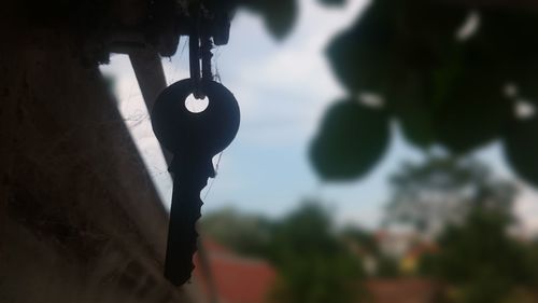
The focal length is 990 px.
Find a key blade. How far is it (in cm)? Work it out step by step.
Pixel: (184, 222)
Edges: (175, 285), (190, 169)
Size in the image = √((190 − 175)² + (285 − 169)²) = 117 px
Actual size ≈ 3.1 cm
Distance from the camera = focal length × actual size / size in the image = 990 × 3.1 / 117 = 26.2 cm
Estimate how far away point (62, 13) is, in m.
0.288
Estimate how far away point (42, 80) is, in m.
0.282
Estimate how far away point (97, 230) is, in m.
0.283
